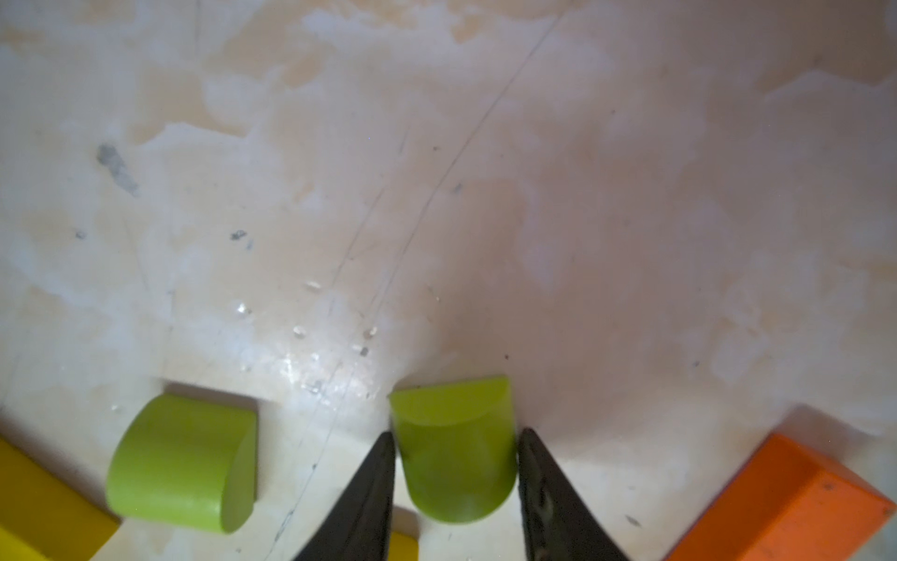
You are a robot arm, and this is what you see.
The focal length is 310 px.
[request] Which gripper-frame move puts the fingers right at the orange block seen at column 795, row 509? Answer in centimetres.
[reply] 10.1 cm to the right, 0.9 cm down, 0.8 cm back
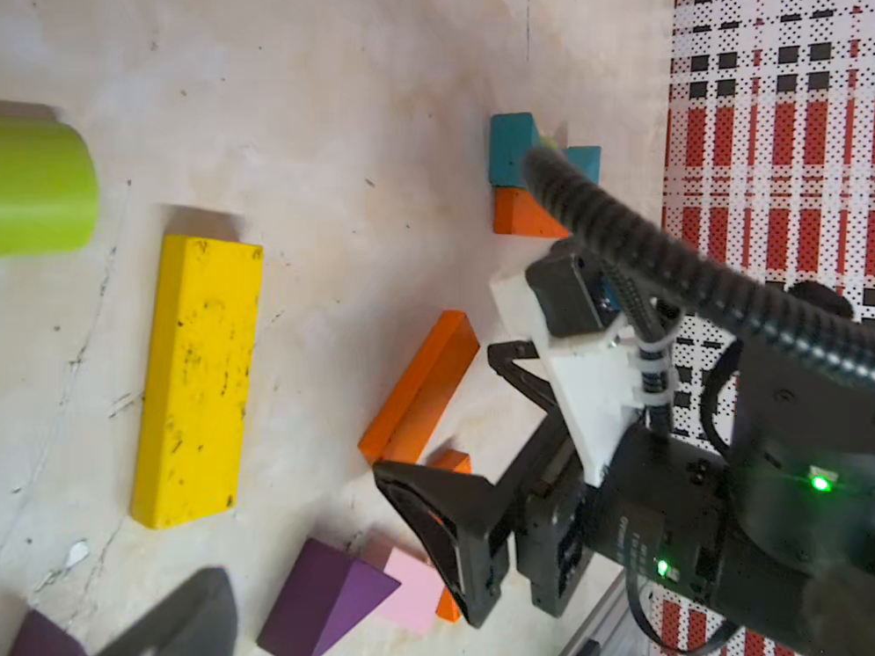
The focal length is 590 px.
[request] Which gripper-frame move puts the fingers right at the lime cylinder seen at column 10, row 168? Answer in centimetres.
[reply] 12.7 cm to the left, 4.1 cm up, 8.0 cm forward
